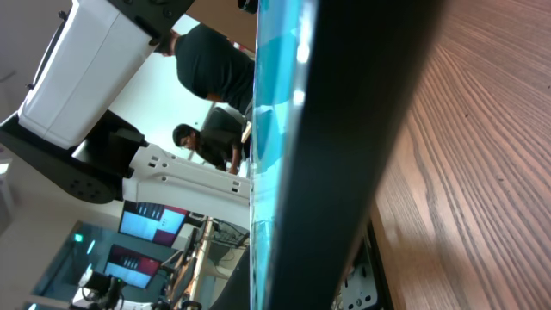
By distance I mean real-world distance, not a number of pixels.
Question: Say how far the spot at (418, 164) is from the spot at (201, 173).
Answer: 0.31 metres

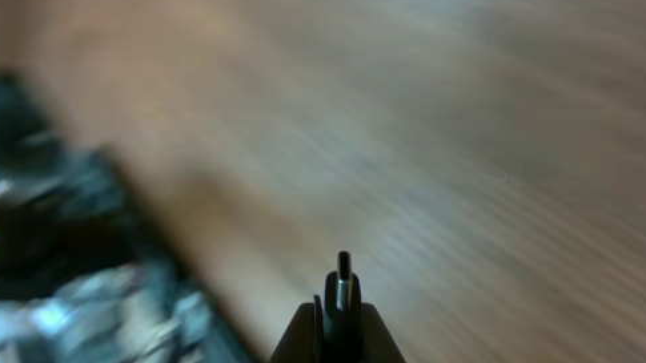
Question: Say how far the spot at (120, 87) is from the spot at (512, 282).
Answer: 0.45 metres

